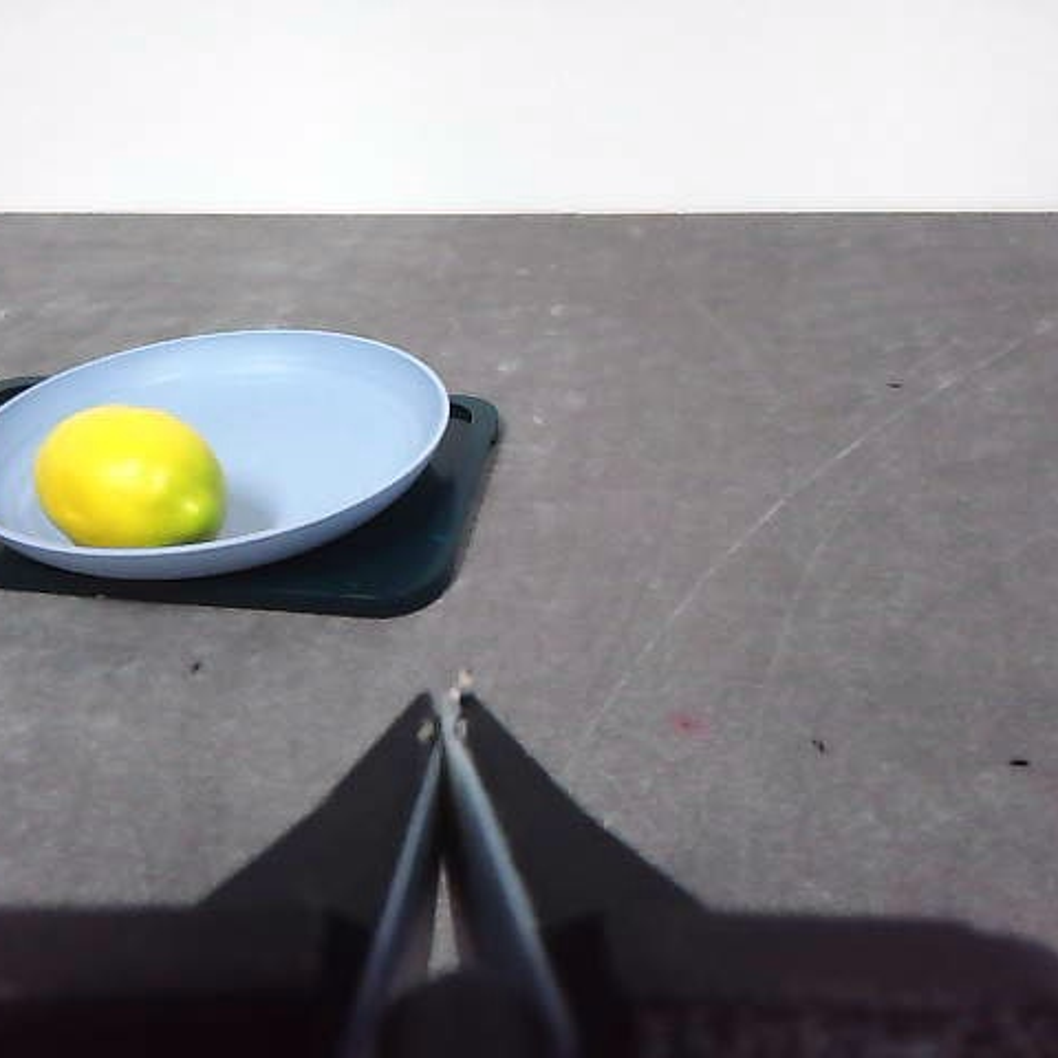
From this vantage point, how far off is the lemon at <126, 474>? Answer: Approximately 337mm
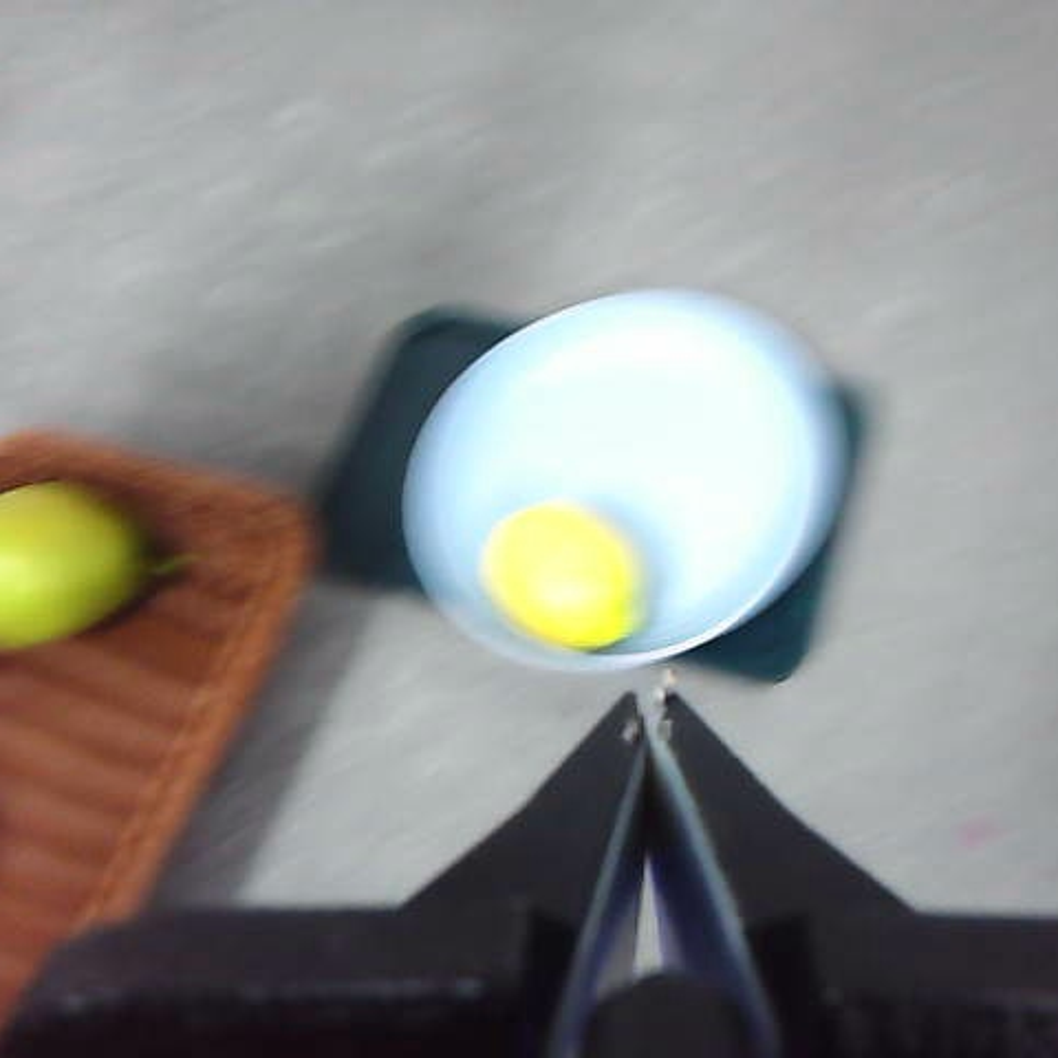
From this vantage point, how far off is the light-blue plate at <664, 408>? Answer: Approximately 512mm
